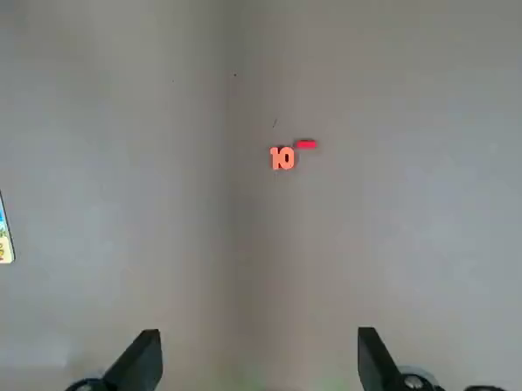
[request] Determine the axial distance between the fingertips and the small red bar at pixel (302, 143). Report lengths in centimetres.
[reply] 43.1 cm from the fingertips.
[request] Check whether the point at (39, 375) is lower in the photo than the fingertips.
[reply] Yes.
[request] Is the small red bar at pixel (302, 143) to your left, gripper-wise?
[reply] No
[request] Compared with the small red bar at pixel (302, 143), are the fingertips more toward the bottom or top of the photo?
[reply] The fingertips are closer to the bottom edge than the small red bar at pixel (302, 143).
